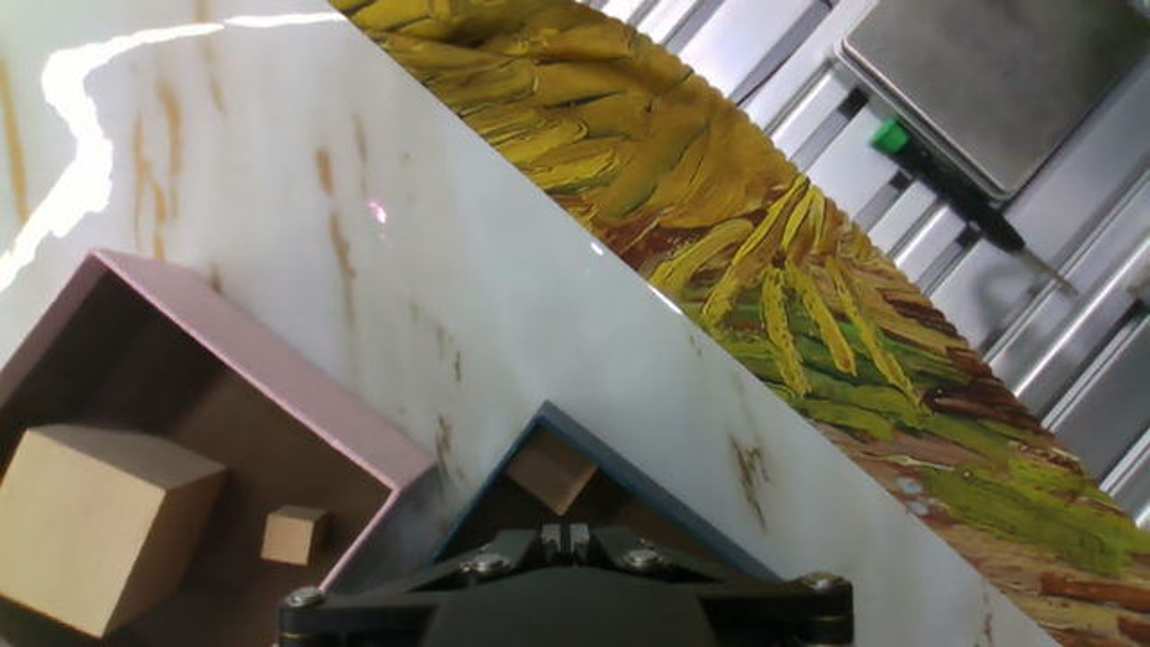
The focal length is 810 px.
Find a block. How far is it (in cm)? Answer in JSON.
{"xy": [297, 523], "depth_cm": 34.1}
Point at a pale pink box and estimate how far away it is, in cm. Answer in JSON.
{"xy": [141, 358], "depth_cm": 36.4}
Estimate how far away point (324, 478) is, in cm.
36.3
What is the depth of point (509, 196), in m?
0.367
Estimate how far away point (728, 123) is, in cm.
36.5
